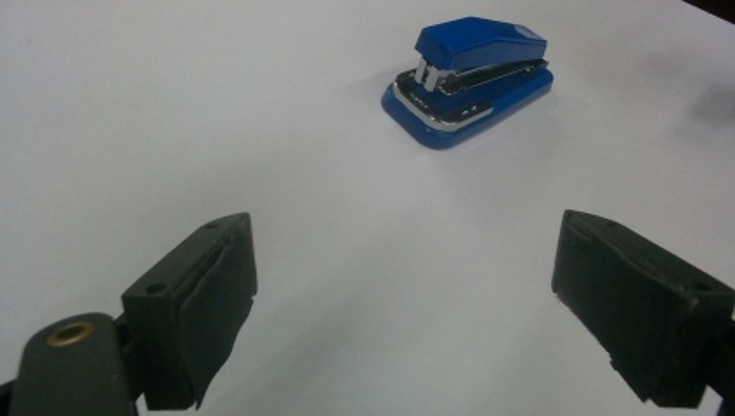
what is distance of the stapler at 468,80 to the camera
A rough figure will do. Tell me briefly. Depth: 23cm.
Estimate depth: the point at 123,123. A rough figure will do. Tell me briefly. Maybe 20cm.
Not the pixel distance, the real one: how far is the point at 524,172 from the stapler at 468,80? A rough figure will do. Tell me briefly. ~6cm
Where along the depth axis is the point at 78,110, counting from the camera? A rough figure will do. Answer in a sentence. That's 20cm.
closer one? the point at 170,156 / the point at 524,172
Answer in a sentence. The point at 170,156 is the nearer one.
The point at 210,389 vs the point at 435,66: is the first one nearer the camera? yes
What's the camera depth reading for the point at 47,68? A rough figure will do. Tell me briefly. Around 21cm.
